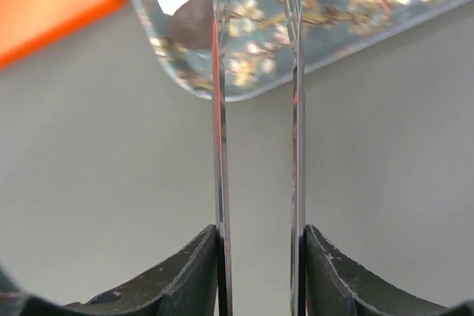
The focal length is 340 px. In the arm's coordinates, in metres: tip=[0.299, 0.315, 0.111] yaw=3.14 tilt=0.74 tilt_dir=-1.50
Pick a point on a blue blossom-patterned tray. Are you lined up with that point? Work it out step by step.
Blue blossom-patterned tray: at (353, 10)
Spot straight below the gripper: (271, 196)
Gap right in the picture ~ 0.052 m
Gap up in the picture ~ 0.120 m
Picture right, in the arm's axes = (cos(yaw), sin(yaw)) = (cos(3.14), sin(3.14)) = (-1.000, 0.002)
Picture up, in the arm's axes = (-sin(yaw), cos(yaw)) = (-0.002, -1.000)
Move = gap right * picture right + gap up * picture up = 0.052 * (-1.000, 0.002) + 0.120 * (-0.002, -1.000) = (-0.052, -0.120) m
New position = tip + move = (0.299, 0.315) + (-0.052, -0.120) = (0.247, 0.195) m
Distance to move = sqrt((-0.052)**2 + (-0.120)**2) = 0.131 m
Lined up (within 0.02 m)? 0.131 >= 0.02, so no
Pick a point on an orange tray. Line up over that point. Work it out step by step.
Orange tray: at (36, 8)
Spot straight below the gripper: (271, 196)
Gap right in the picture ~ -0.161 m
Gap up in the picture ~ 0.128 m
Picture right, in the arm's axes = (cos(yaw), sin(yaw)) = (cos(3.14), sin(3.14)) = (-1.000, 0.002)
Picture up, in the arm's axes = (-sin(yaw), cos(yaw)) = (-0.002, -1.000)
Move = gap right * picture right + gap up * picture up = -0.161 * (-1.000, 0.002) + 0.128 * (-0.002, -1.000) = (0.161, -0.128) m
New position = tip + move = (0.299, 0.315) + (0.161, -0.128) = (0.460, 0.187) m
Distance to move = sqrt(0.161**2 + (-0.128)**2) = 0.206 m
Lined up already (within 0.02 m)? 0.206 >= 0.02, so no
